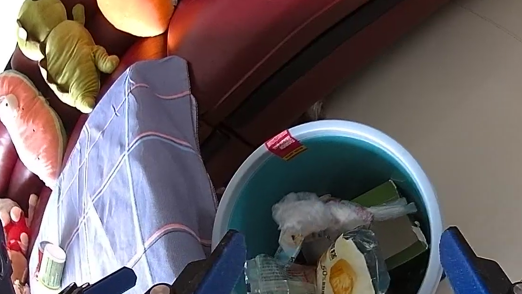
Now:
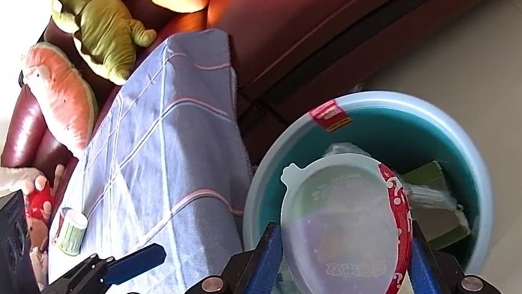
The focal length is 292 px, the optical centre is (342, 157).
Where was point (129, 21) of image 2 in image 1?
[92, 48]
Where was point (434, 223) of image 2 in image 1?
[395, 240]
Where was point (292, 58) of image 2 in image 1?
[250, 82]
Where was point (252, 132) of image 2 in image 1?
[216, 158]
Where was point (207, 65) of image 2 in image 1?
[168, 95]
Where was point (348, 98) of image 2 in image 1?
[301, 127]
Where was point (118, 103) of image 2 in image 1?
[86, 135]
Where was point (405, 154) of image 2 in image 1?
[362, 175]
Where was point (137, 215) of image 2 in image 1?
[112, 250]
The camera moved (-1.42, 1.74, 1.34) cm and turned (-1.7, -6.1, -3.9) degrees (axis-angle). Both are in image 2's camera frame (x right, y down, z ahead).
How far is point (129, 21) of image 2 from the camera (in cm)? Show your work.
Match in image 1: (92, 48)
Lens distortion: too large to triangulate
Depth ~ 67.4 cm
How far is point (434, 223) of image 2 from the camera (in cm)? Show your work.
Match in image 1: (395, 240)
Lens distortion: too large to triangulate
Depth ~ 29.1 cm
